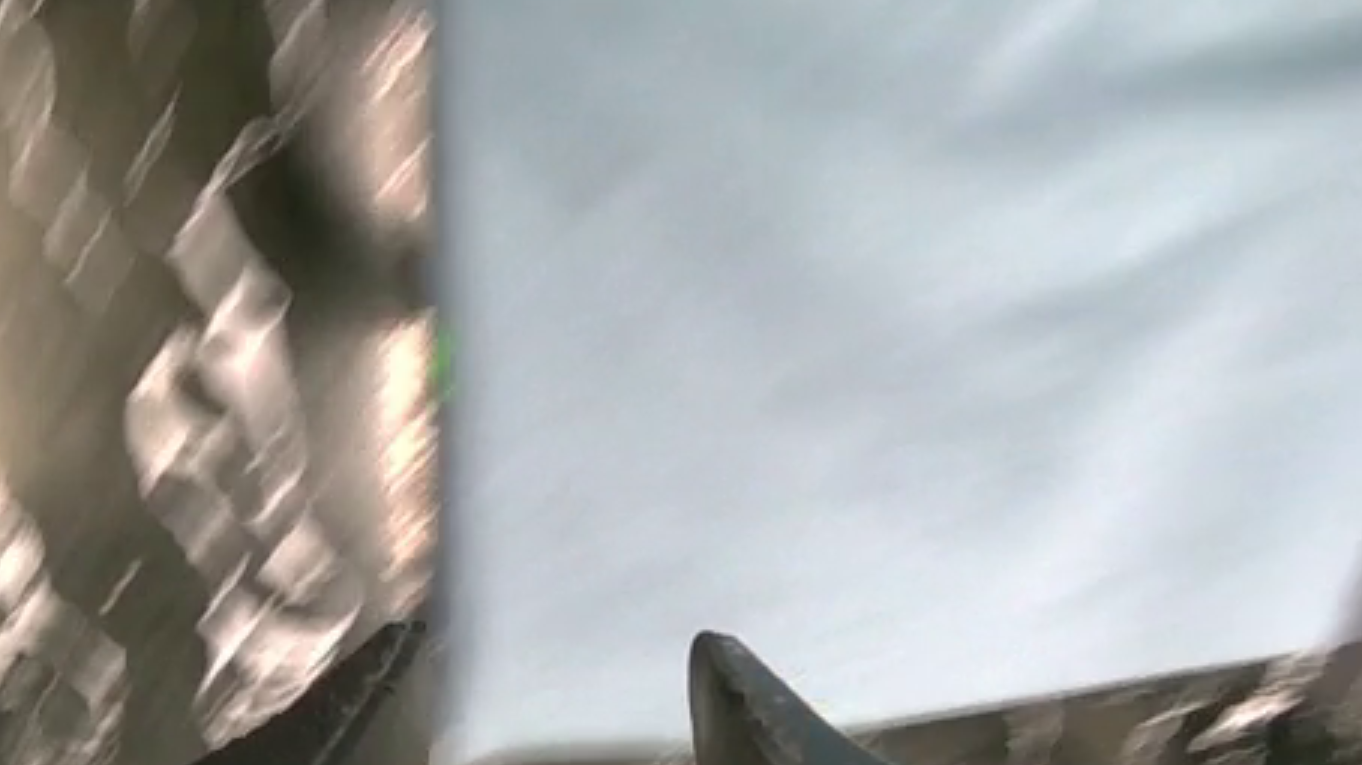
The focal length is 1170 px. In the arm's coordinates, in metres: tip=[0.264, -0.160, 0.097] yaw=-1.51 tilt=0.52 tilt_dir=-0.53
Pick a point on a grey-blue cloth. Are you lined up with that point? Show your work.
Grey-blue cloth: at (973, 181)
Where the gripper would land: (427, 419)
Error right in the image ≈ 0.113 m
Error up in the image ≈ 0.041 m
Image right, in the arm's axes = (cos(yaw), sin(yaw)) = (cos(-1.51), sin(-1.51)) = (0.061, -0.998)
Image up, in the arm's axes = (-sin(yaw), cos(yaw)) = (0.998, 0.061)
Move = error right × image right + error up × image up = 0.113 × (0.061, -0.998) + 0.041 × (0.998, 0.061) = (0.048, -0.110) m
New position = tip + move = (0.264, -0.160) + (0.048, -0.110) = (0.312, -0.270) m
Length of the move = √(0.048² + (-0.110)²) = 0.120 m
Lined up (within 0.02 m)? 0.120 ≥ 0.02, so no
